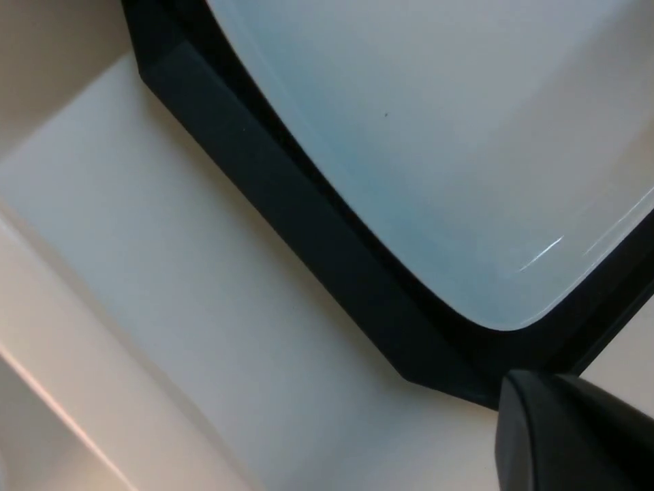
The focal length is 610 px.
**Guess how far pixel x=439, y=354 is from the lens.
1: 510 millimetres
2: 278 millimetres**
2

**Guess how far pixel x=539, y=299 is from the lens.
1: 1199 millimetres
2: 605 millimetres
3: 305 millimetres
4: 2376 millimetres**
3

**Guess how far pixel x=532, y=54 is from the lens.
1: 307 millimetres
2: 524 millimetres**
1

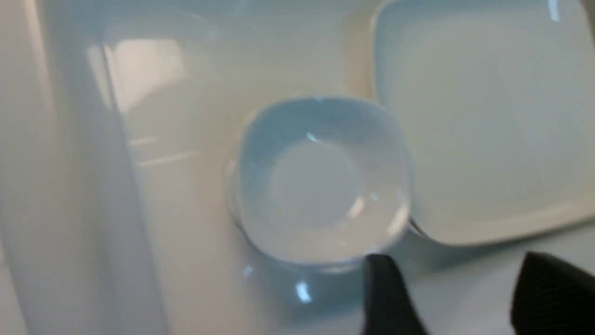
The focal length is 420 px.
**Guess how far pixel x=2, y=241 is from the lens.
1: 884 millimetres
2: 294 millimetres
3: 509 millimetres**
2

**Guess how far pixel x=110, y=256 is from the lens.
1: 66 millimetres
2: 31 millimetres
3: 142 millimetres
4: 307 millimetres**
4

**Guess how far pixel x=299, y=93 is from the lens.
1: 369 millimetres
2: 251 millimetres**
1

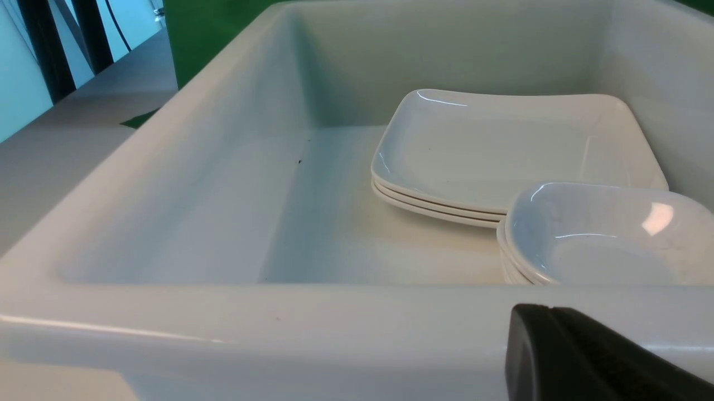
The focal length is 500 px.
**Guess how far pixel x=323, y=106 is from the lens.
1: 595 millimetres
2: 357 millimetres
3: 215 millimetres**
1

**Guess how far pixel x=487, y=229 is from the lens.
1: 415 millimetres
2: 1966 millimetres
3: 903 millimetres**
1

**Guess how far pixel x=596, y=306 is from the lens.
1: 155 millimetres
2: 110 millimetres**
1

